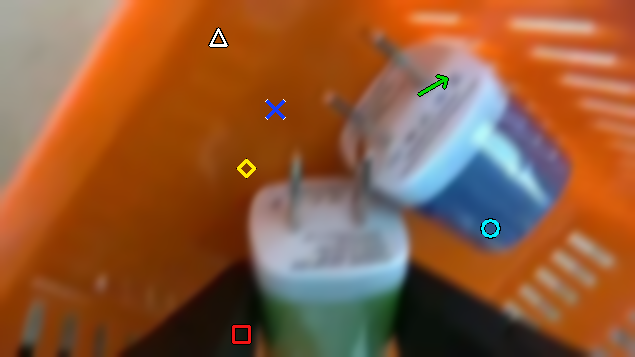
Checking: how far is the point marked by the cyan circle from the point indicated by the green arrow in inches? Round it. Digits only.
1
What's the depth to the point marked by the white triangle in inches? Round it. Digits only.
3
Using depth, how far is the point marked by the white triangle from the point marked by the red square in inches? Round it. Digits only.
2
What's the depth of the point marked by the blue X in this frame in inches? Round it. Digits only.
4
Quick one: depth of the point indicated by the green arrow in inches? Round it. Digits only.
3
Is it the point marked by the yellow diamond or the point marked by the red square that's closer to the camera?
point marked by the red square
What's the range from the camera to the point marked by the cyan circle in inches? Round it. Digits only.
4
